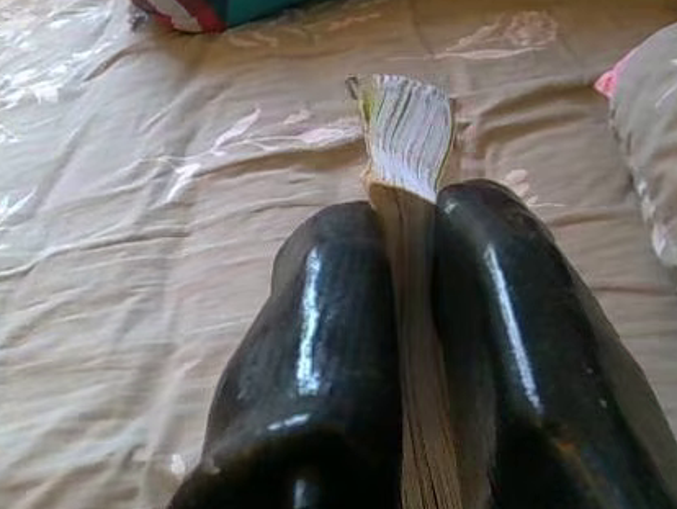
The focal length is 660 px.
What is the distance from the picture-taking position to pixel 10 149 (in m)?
0.762

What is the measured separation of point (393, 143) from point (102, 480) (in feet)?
1.386

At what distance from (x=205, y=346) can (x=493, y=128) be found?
335 millimetres

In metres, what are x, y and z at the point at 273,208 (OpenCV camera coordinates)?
(-0.060, -0.042, 0.614)

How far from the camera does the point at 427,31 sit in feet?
2.474

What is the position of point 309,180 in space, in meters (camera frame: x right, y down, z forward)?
(-0.027, -0.070, 0.630)

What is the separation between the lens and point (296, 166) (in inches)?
25.49

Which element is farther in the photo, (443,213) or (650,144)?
(650,144)

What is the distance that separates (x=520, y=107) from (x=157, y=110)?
403mm

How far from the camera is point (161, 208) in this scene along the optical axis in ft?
2.112

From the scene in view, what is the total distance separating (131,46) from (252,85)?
21.0 centimetres

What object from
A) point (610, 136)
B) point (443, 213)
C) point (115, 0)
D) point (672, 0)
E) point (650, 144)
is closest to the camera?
point (443, 213)

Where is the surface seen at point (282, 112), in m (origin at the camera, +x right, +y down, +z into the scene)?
(-0.060, -0.152, 0.710)

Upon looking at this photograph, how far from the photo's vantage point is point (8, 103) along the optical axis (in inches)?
32.63

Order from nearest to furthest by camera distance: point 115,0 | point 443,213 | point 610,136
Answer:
point 443,213 < point 610,136 < point 115,0

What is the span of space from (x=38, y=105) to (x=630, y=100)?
668 millimetres

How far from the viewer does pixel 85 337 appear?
548 millimetres

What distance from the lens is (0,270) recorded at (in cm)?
62.6

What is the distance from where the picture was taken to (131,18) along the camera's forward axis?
90.9 cm

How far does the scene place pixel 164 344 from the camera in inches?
20.75

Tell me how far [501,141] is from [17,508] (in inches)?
19.29

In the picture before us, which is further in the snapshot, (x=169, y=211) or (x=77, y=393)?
(x=169, y=211)
